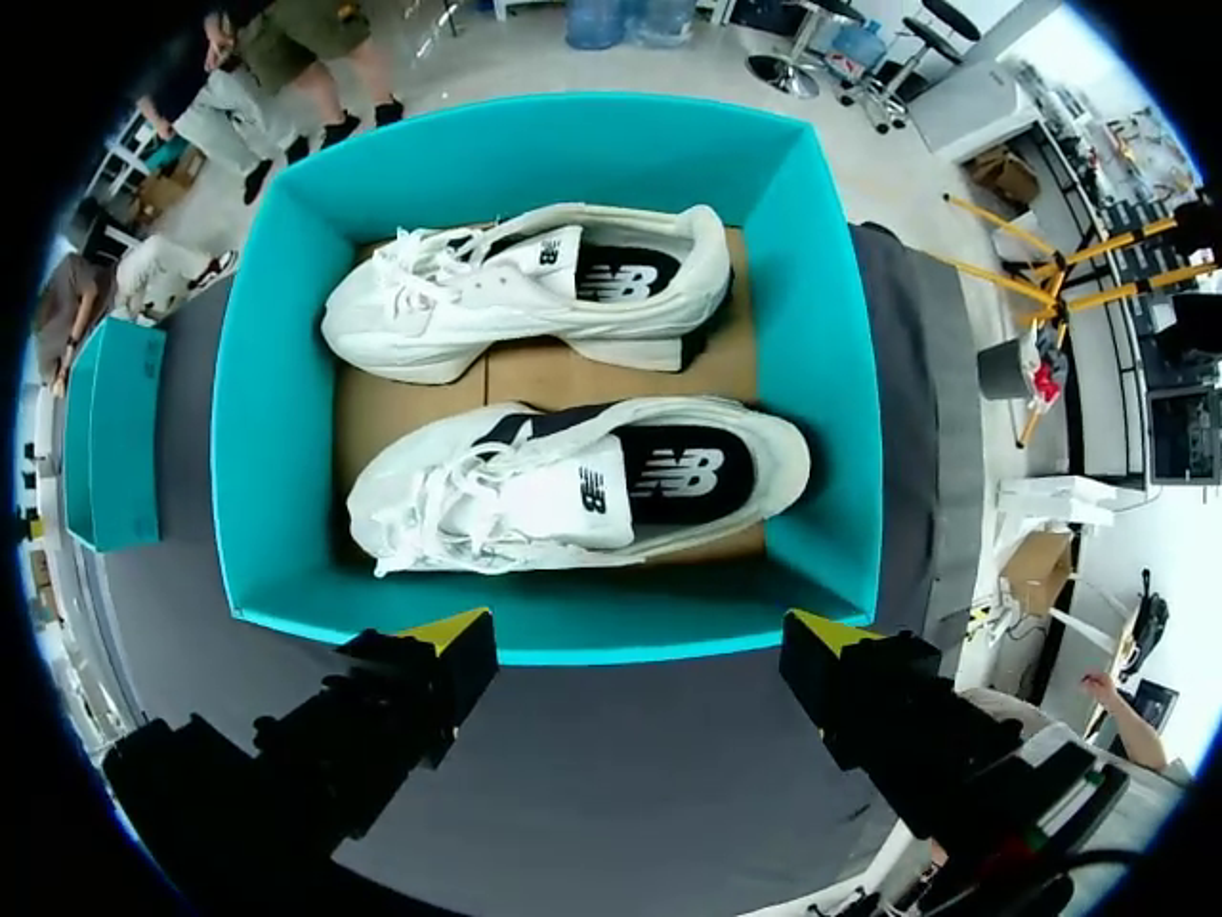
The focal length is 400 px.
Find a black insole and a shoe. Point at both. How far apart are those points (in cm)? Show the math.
Black insole: pixel (613, 272), depth ≈ 24.6 cm
Shoe: pixel (503, 488), depth ≈ 19.4 cm
Gap in the image plane ≈ 15.0 cm
Depth gap = 24.6 - 19.4 = 5.2 cm
Total distance = √(gap in the image plane² + depth gap²) = √(15.0² + 5.2²) = 15.9 cm
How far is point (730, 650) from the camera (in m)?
0.16
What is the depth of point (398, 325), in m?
0.20
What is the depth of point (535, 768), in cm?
29.2
